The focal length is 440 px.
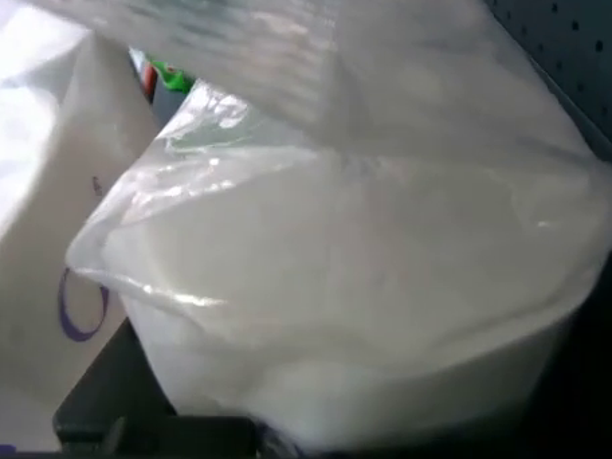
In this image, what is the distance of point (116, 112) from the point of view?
0.444ft

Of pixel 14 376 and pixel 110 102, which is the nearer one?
pixel 14 376

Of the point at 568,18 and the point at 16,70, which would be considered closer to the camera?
the point at 16,70

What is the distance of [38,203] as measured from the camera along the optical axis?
0.332ft

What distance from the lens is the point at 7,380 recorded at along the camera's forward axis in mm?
97

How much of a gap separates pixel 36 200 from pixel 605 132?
26.8 cm

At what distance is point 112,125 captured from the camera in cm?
13.2

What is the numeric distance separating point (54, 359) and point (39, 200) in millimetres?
37

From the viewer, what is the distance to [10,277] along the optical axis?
3.64 inches

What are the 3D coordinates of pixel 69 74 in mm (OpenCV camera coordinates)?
(-68, -45, 128)

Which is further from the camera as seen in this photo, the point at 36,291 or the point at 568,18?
the point at 568,18

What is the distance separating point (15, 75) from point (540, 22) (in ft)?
0.997

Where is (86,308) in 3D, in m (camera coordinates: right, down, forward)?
(-0.055, 0.020, 0.112)

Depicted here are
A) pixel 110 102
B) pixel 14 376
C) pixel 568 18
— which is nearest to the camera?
pixel 14 376

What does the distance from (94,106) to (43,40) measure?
3.0 cm

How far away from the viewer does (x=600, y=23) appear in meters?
0.240

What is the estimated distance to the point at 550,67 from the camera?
0.917ft

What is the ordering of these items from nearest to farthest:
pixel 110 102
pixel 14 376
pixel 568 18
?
1. pixel 14 376
2. pixel 110 102
3. pixel 568 18

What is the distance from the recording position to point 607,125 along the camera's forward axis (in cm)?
23.6

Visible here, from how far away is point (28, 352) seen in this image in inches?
3.92

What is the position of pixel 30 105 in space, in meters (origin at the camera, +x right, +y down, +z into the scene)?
(-0.072, -0.033, 0.117)

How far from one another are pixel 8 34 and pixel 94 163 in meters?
0.055

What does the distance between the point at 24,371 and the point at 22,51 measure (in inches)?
3.61
